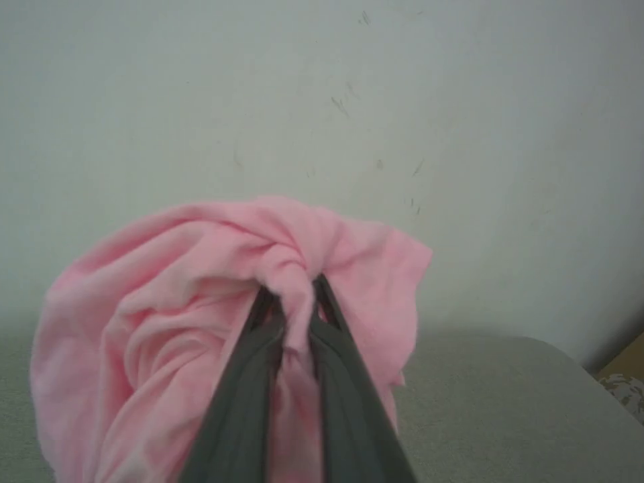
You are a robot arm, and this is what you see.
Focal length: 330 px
(1) farther from camera: point (143, 183) or point (504, 403)?
a. point (504, 403)
b. point (143, 183)
Solution: a
(2) How far are point (250, 183) and point (430, 163) from each other?
a. 3 inches
b. 6 inches
c. 10 inches
d. 18 inches
Solution: c
(3) I want to know how far point (504, 403) is from point (638, 33).
a. 12 inches
b. 21 inches
Solution: b
(4) What is the depth value of point (250, 183)?
a. 33 inches
b. 118 inches
c. 17 inches
d. 62 inches
Solution: c
(5) distance from camera to point (477, 465)?
a. 15 inches
b. 7 inches
Solution: a
(6) How far away does point (638, 33) sit from the point where this was shot?
a. 9 inches
b. 4 inches
c. 17 inches
Solution: c
(7) Point (430, 163) — depth?
a. 19 inches
b. 10 inches
Solution: a
